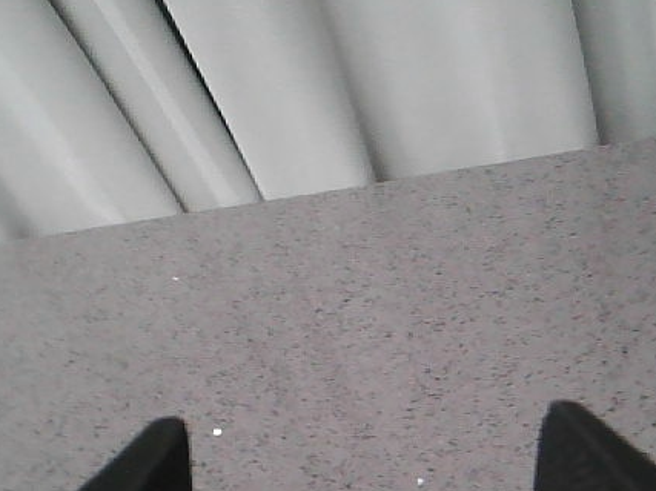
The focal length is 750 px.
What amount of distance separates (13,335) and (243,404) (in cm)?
23.8

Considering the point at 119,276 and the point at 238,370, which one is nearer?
the point at 238,370

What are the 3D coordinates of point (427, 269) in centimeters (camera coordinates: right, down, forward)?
(6.5, 1.5, 48.2)

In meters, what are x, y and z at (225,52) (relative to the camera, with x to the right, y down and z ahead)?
(-0.071, -0.133, 0.529)

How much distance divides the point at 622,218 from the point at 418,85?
0.175 m

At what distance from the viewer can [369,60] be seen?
54.1 centimetres

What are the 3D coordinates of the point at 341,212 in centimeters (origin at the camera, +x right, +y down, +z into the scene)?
(1.1, -2.5, 56.6)

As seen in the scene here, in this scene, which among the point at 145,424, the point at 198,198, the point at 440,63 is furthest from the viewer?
the point at 198,198

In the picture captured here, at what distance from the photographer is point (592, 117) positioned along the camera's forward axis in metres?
0.511

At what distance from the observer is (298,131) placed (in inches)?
22.11

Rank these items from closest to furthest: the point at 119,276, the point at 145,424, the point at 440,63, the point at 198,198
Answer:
the point at 145,424
the point at 440,63
the point at 119,276
the point at 198,198

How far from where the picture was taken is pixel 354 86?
554 mm

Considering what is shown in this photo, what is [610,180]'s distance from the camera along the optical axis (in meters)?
0.488

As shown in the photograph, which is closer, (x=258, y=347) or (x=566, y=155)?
(x=258, y=347)

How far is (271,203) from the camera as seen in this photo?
0.609 m

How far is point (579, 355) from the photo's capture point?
38.9 cm

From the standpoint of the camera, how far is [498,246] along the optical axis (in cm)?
47.7

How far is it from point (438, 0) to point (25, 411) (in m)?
0.385

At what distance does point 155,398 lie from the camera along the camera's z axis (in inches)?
18.76

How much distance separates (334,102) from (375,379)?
21.9 centimetres

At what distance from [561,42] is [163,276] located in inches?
13.01

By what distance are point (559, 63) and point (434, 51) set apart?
0.281 ft

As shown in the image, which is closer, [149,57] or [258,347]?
[258,347]
